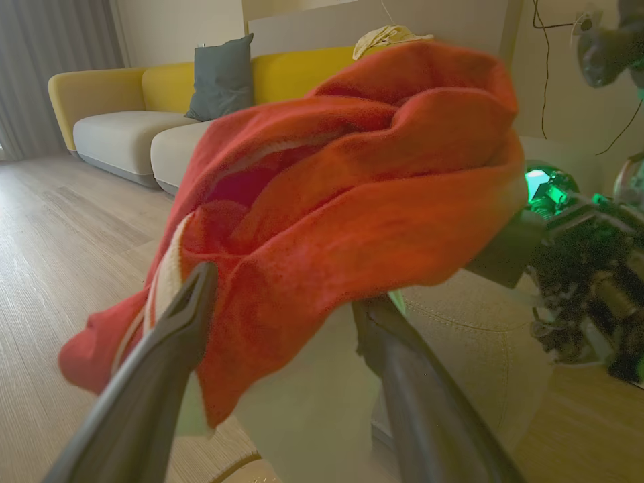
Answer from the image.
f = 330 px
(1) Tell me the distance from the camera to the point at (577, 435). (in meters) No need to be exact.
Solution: 0.6 metres
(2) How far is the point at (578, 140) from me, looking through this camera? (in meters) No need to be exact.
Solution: 1.4 metres
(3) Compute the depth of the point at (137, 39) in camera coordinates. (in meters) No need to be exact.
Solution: 2.7 metres
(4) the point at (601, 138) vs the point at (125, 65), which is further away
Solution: the point at (125, 65)
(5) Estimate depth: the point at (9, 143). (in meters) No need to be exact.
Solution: 2.4 metres
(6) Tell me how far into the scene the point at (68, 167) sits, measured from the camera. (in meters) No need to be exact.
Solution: 2.2 metres
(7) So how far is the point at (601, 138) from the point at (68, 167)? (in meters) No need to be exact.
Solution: 3.1 metres
